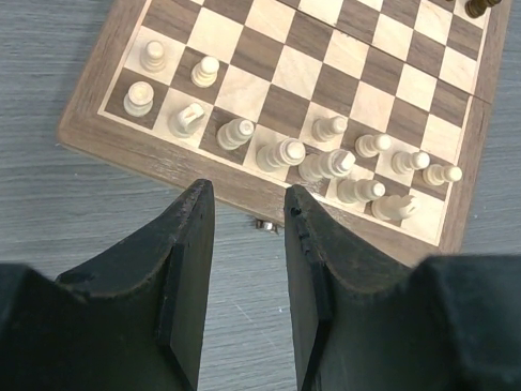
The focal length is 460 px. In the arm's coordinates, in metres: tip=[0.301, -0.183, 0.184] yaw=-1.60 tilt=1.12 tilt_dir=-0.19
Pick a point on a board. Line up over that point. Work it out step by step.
Board: at (338, 39)
Where the gripper would land: (171, 217)
Gap right in the picture ~ 0.110 m
Gap up in the picture ~ 0.127 m
Picture right, in the arm's axes = (cos(yaw), sin(yaw)) = (cos(-1.60), sin(-1.60)) = (-0.029, -1.000)
Picture up, in the arm's axes = (-sin(yaw), cos(yaw)) = (1.000, -0.029)
Move = gap right * picture right + gap up * picture up = 0.110 * (-0.029, -1.000) + 0.127 * (1.000, -0.029) = (0.124, -0.114) m
Target = tip + move = (0.301, -0.183) + (0.124, -0.114) = (0.425, -0.297) m
Length of the move = sqrt(0.124**2 + (-0.114)**2) = 0.168 m
Lined up already (within 0.02 m)? 0.168 >= 0.02, so no
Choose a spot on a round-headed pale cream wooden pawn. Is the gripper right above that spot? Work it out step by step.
Round-headed pale cream wooden pawn: at (439, 175)
Where the gripper would land: (171, 217)
Gap right in the picture ~ 0.182 m
Gap up in the picture ~ 0.030 m
Picture right, in the arm's axes = (cos(yaw), sin(yaw)) = (cos(-1.60), sin(-1.60)) = (-0.029, -1.000)
Picture up, in the arm's axes = (-sin(yaw), cos(yaw)) = (1.000, -0.029)
Move = gap right * picture right + gap up * picture up = 0.182 * (-0.029, -1.000) + 0.030 * (1.000, -0.029) = (0.025, -0.183) m
Target = tip + move = (0.301, -0.183) + (0.025, -0.183) = (0.326, -0.366) m
Length of the move = sqrt(0.025**2 + (-0.183)**2) = 0.185 m
Lined up (within 0.02 m)? 0.185 >= 0.02, so no
